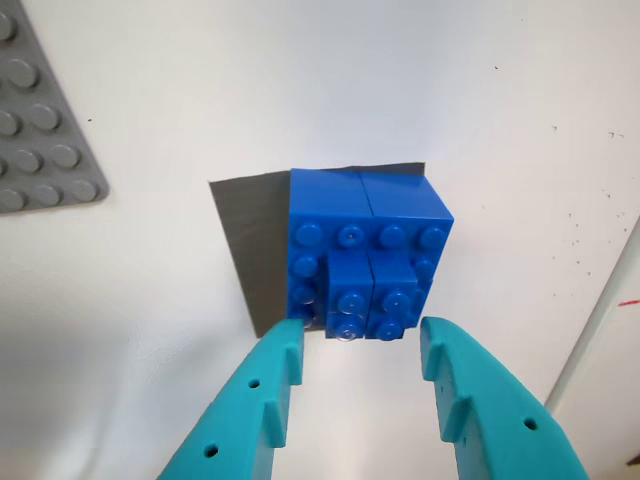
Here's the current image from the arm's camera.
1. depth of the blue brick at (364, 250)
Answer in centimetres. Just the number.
6.7
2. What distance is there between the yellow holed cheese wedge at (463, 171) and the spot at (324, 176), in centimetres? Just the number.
Not in the image.
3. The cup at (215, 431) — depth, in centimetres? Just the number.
Not in frame.
